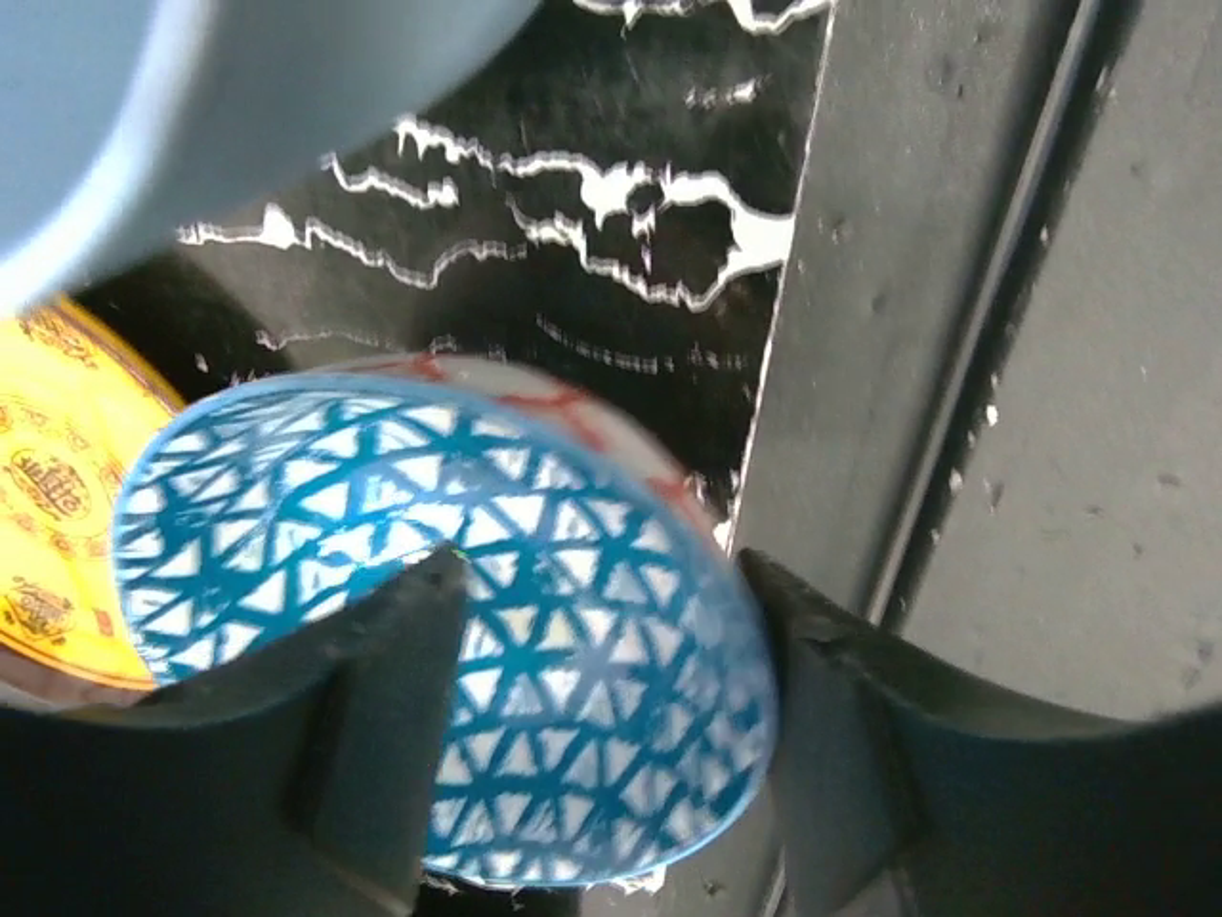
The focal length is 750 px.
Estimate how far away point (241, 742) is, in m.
0.056
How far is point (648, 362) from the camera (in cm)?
15.1
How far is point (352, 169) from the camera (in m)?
0.142
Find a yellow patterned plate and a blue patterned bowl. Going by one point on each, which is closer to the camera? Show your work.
Yellow patterned plate: at (83, 402), depth ≈ 18.1 cm
Blue patterned bowl: at (562, 791), depth ≈ 15.3 cm
Comparison: 15.3 < 18.1
Answer: blue patterned bowl
